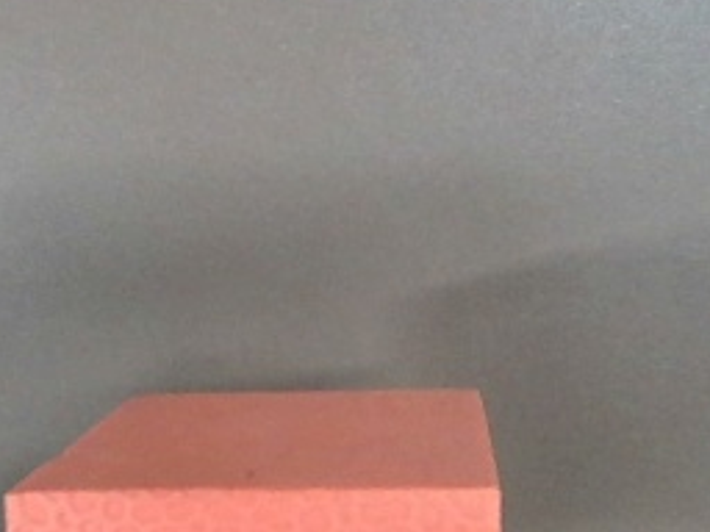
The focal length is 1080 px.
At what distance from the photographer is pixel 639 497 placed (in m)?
0.25

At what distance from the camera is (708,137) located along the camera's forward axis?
23.7 cm

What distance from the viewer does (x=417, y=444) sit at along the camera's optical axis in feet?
0.49

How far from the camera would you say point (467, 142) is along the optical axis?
0.794 ft

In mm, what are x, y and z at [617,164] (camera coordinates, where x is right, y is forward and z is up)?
(59, 240, 23)

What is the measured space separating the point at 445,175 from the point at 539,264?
2.9cm

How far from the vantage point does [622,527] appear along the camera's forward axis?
251 millimetres

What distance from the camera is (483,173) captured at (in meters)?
0.24

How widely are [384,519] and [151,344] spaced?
0.14 metres

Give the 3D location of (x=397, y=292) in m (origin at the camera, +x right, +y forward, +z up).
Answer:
(0.010, 0.248, -0.006)

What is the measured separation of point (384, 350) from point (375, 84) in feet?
0.20

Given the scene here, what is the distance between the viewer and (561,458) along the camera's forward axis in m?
0.25

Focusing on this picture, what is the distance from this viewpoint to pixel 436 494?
123 mm

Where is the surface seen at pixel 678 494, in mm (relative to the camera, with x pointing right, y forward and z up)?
(74, 249, -53)

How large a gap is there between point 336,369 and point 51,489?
0.423ft

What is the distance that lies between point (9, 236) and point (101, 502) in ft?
0.47

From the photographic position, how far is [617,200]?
24.1 centimetres
